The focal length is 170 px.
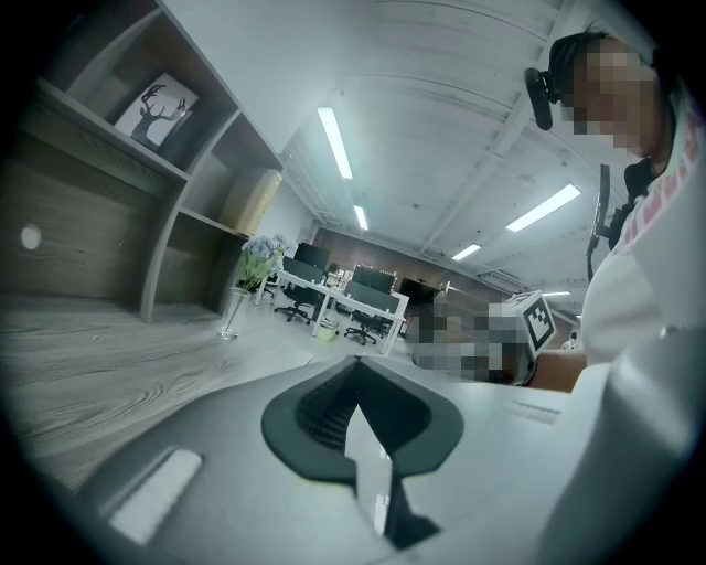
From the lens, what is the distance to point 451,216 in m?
2.691

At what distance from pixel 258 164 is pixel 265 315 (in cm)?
254.9

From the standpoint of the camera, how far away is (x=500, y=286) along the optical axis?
423.4 centimetres

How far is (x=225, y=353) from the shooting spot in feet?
1.009

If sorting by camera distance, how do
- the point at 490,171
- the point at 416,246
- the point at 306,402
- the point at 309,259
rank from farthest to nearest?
1. the point at 416,246
2. the point at 309,259
3. the point at 490,171
4. the point at 306,402

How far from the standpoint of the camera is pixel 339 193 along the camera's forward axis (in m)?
3.645

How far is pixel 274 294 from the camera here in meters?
3.491

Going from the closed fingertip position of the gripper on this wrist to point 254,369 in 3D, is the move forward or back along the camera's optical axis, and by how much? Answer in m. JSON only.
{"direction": "forward", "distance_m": 0.201}

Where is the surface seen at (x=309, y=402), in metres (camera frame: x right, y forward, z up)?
(-0.020, 0.063, -0.056)

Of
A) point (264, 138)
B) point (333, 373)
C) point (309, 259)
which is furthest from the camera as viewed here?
point (309, 259)

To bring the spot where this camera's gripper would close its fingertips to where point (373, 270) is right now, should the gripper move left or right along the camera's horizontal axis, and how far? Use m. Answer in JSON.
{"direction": "right", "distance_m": 0.273}

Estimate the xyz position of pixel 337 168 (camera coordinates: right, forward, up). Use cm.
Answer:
(-33.6, 277.8, 203.5)

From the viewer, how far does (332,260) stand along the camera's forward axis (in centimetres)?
509.7

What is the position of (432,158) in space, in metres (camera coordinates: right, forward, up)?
(1.053, 1.854, 1.612)

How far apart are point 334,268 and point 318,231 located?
1593 millimetres

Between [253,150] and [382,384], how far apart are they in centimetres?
64.6

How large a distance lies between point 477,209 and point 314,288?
9.982ft

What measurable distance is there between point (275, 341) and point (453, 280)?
533.0 centimetres

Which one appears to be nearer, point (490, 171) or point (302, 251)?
point (490, 171)

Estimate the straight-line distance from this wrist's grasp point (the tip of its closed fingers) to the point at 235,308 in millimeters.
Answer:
419

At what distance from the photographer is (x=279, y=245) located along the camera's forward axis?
0.443 metres

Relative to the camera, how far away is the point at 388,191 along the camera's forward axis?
2990 millimetres

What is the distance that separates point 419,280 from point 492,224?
2596 mm

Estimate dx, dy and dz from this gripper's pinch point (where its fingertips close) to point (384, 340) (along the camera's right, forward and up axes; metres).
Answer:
(0.629, 3.345, -1.319)

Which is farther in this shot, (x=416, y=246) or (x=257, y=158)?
(x=416, y=246)

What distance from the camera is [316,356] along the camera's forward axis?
75.11 inches

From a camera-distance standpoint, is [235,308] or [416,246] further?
[416,246]
